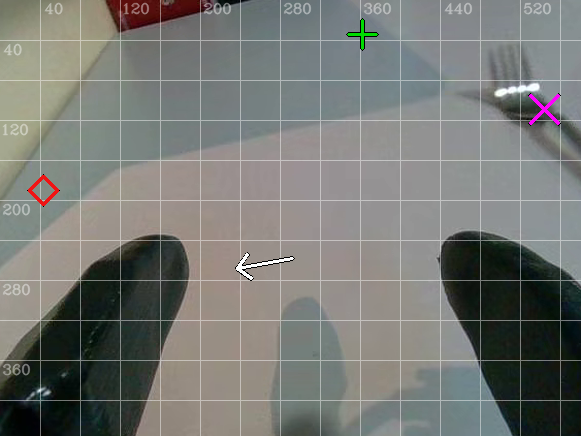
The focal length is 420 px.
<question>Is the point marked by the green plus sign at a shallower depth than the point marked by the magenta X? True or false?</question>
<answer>false</answer>
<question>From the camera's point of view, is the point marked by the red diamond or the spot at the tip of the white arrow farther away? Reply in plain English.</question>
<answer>The point marked by the red diamond, I'd say.</answer>
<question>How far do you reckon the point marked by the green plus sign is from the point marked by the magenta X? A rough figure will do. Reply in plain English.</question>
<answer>About 20 centimetres apart.</answer>
